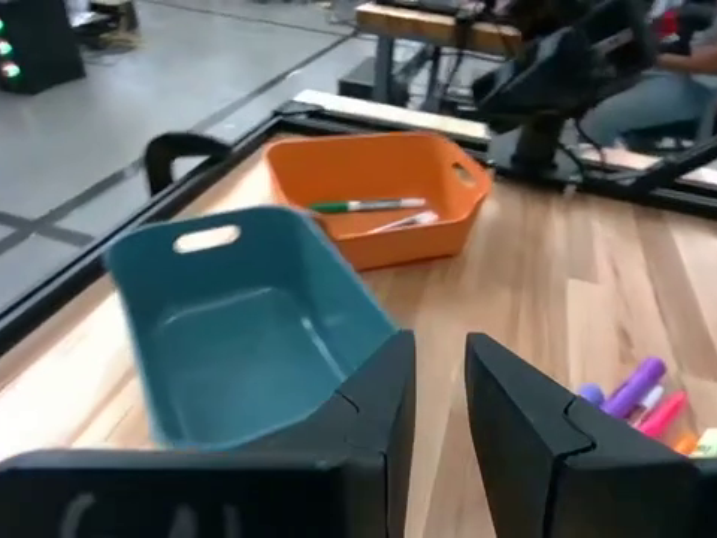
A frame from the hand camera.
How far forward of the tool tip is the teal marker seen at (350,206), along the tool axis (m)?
0.435
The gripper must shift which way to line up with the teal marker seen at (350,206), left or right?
left
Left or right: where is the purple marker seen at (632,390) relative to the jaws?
right
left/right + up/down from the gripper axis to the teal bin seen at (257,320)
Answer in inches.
5.2 to the left, 4.6 down
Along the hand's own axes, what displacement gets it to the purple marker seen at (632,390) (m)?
0.162 to the right, 0.153 down, 0.217 forward
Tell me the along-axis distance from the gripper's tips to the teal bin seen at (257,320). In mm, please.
262
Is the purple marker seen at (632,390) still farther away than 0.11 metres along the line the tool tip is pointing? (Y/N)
Y
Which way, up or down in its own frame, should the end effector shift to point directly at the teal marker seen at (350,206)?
down
